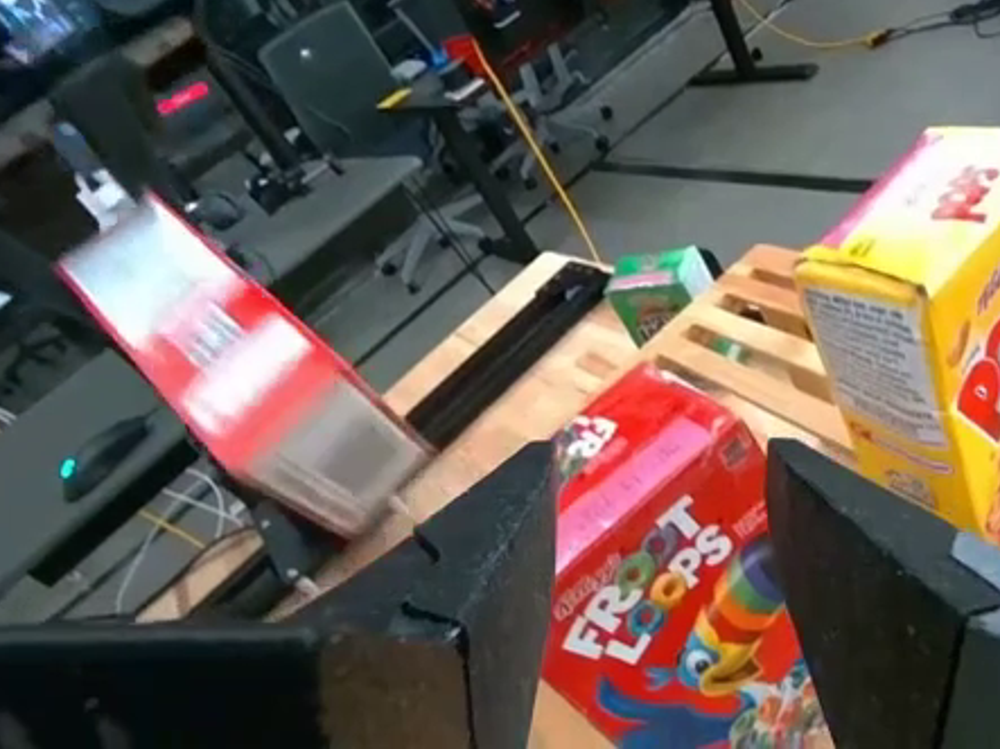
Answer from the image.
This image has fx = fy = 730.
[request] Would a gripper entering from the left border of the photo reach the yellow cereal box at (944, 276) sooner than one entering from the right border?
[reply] No
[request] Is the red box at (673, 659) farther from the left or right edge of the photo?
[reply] Left
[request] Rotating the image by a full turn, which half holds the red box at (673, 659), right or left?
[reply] Right
